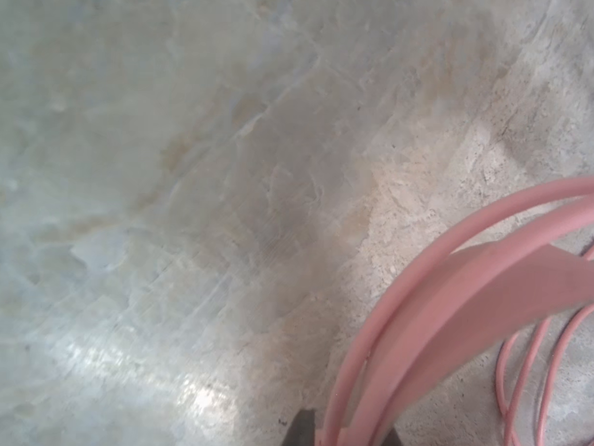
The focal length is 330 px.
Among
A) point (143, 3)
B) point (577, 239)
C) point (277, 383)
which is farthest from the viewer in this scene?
point (577, 239)

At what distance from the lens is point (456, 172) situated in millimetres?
149

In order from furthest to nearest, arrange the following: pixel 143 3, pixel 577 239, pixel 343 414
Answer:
pixel 577 239 > pixel 143 3 > pixel 343 414

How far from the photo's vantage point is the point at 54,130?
120 mm

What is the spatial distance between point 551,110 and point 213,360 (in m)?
0.197

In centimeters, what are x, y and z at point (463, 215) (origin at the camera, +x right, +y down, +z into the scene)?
(8.3, -0.3, 15.3)

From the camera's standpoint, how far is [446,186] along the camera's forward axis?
5.86 inches

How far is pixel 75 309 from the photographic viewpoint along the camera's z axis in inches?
5.08

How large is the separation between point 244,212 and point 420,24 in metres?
0.104

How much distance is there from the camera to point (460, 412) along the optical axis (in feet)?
0.568

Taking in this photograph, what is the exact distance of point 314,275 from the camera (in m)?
0.144

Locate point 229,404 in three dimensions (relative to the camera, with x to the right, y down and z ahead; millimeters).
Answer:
(-29, 75, 146)

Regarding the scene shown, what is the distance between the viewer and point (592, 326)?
184 mm

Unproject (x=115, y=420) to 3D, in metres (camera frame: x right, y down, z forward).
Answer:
(-0.072, 0.074, 0.138)

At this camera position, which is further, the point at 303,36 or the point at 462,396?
the point at 462,396

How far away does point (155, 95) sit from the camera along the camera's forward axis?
0.403ft

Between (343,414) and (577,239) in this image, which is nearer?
(343,414)

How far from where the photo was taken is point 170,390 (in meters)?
0.140

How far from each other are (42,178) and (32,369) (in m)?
0.065

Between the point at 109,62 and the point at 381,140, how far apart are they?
101mm

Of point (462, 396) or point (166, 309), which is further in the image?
point (462, 396)

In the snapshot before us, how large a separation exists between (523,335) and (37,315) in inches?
9.13

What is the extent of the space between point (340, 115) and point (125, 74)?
0.077 metres
